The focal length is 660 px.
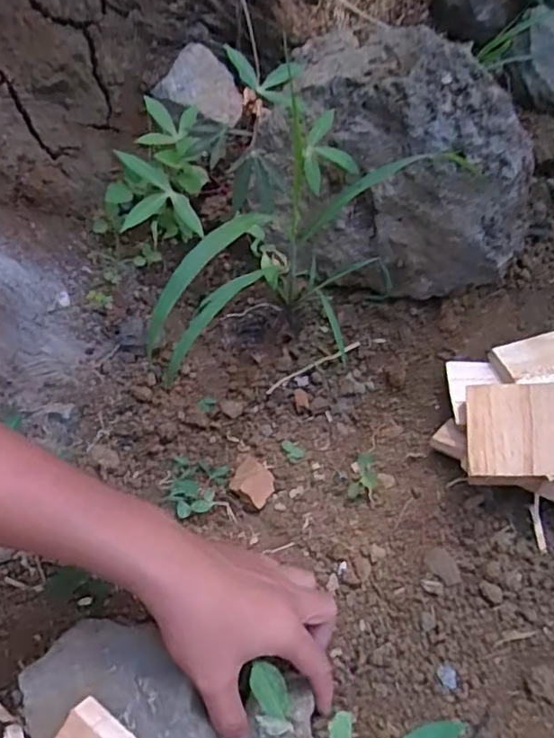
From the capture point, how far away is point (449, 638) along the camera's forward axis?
0.492 metres

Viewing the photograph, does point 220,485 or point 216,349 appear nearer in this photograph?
point 220,485

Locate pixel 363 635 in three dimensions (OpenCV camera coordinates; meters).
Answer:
(0.066, 0.205, 0.510)

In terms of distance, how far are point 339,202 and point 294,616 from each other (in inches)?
12.59

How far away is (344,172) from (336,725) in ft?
1.419

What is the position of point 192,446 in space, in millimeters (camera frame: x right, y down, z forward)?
(-76, 69, 588)

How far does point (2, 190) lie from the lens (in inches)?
25.12

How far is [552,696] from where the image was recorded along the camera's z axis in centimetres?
44.3

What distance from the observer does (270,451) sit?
0.590 metres

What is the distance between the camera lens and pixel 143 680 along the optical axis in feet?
1.388

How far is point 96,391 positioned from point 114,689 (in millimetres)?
270

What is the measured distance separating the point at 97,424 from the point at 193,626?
0.253 meters

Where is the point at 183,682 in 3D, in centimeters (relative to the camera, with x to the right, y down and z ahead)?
(-6.0, 20.0, 42.4)

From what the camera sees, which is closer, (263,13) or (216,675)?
(216,675)

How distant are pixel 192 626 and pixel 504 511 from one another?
11.30 inches

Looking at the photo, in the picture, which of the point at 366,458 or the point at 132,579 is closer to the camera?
the point at 132,579

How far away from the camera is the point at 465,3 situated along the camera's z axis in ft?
2.644

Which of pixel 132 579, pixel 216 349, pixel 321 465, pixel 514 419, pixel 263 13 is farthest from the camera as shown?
pixel 263 13

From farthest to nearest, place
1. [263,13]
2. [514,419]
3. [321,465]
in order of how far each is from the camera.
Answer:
[263,13] → [321,465] → [514,419]

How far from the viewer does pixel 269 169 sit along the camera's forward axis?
646mm

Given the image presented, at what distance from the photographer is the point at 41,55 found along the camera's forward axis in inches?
26.08

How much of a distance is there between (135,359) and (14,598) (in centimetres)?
22.6

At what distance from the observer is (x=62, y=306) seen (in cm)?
63.2
